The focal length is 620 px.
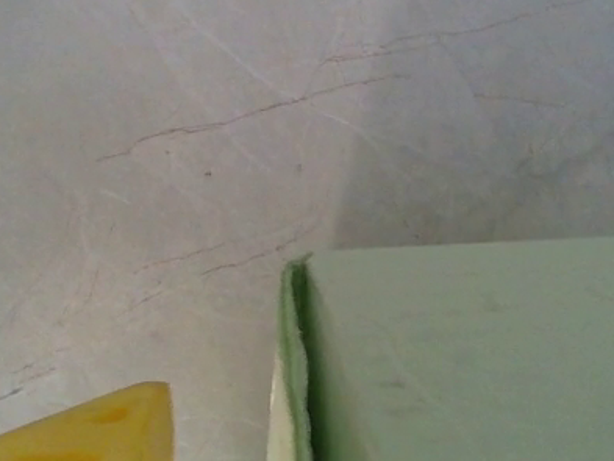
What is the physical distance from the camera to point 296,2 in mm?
134

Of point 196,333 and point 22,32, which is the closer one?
point 22,32

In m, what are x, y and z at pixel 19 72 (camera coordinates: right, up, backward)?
(-0.058, 0.032, -0.116)

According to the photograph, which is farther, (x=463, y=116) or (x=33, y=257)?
(x=463, y=116)

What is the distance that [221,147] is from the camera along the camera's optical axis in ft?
0.437

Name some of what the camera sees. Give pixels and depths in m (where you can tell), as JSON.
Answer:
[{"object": "gray table", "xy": [146, 42], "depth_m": 0.124}, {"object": "box", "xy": [536, 355]}]

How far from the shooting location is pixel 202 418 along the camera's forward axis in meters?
0.142

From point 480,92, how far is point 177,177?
78 millimetres

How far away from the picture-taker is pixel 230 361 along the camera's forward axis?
142 mm

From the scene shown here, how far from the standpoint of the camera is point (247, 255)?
139mm

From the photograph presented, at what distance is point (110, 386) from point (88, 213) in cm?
3.9

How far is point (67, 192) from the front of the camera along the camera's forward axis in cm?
12.3

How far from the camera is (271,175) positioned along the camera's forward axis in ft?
0.454

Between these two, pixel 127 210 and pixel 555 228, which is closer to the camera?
pixel 127 210

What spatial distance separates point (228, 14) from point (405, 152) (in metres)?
0.053

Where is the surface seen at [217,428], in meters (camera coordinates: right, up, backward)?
(-0.021, -0.046, -0.144)

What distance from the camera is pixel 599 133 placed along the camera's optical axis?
0.169 metres

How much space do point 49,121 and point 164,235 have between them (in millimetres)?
34
